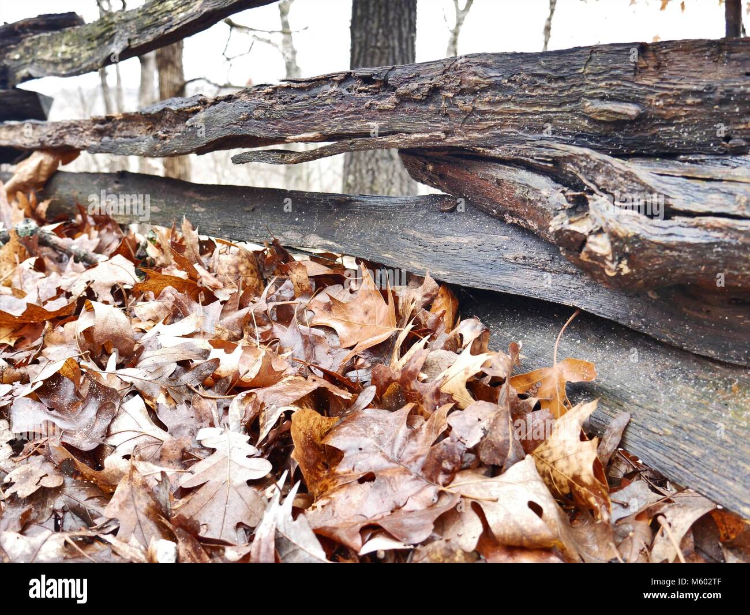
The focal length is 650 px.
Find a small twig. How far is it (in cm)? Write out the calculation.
Location: (670, 537)
Edge pixels: (659, 515), (685, 562)
Apparent span = sqrt((685 - 659)**2 + (562 - 515)**2) = 54 px
Real span ~ 4.3 cm
Distance from the camera = focal length * real span / apparent span = 650 * 4.3 / 54 = 51.8 cm
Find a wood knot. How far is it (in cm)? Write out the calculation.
Location: (611, 110)
Edge pixels: (582, 107), (641, 112)
Apparent span = sqrt((641 - 582)**2 + (112 - 107)**2) = 59 px
Real span ~ 5.6 cm
Distance from the camera = focal length * real span / apparent span = 650 * 5.6 / 59 = 61.7 cm
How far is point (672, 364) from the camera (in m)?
0.608
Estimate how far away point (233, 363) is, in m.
0.628
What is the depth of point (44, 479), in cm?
55.3
